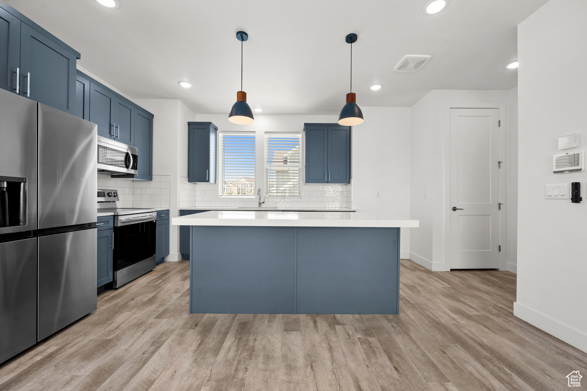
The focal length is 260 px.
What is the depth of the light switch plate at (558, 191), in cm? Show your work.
Edges: (544, 191), (569, 191)
Physical size: about 19.6 cm
Apparent size = 569 - 544 = 25 px
Depth = focal length * physical size / apparent size = 260 * 19.6 / 25 = 203.8 cm
